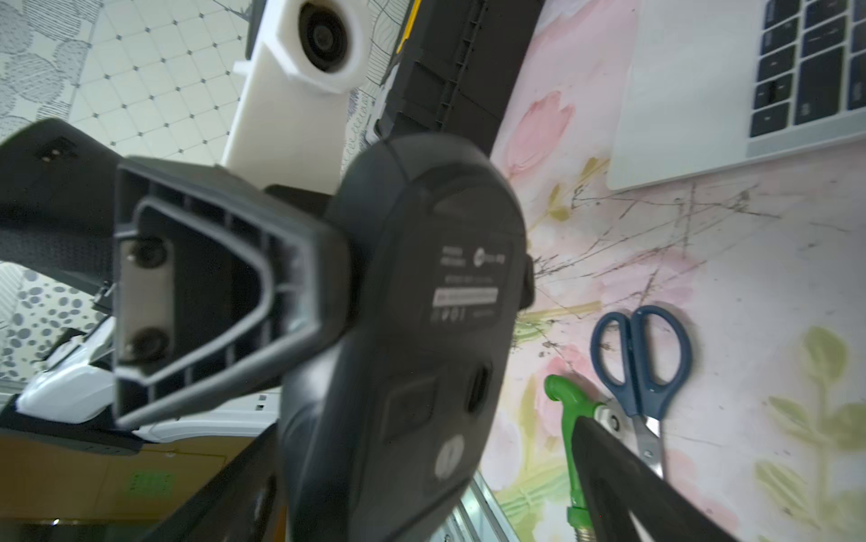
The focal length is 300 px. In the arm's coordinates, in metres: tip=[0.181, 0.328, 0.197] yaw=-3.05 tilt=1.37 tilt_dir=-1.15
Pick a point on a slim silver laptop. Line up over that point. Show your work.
Slim silver laptop: at (747, 87)
Going straight down, the gripper lands at: (430, 437)
Error right in the image ≈ 0.136 m
Error up in the image ≈ 0.196 m
Image right, in the arm's axes = (cos(yaw), sin(yaw)) = (cos(-3.05), sin(-3.05)) = (-0.996, -0.091)
Image up, in the arm's axes = (-sin(yaw), cos(yaw)) = (0.091, -0.996)
Move = error right × image right + error up × image up = 0.136 × (-0.996, -0.091) + 0.196 × (0.091, -0.996) = (-0.118, -0.208) m
New position = tip + move = (0.181, 0.328) + (-0.118, -0.208) = (0.063, 0.120) m
Length of the move = √((-0.118)² + (-0.208)²) = 0.239 m
Lined up before moving (within 0.02 m)? 0.239 ≥ 0.02, so no
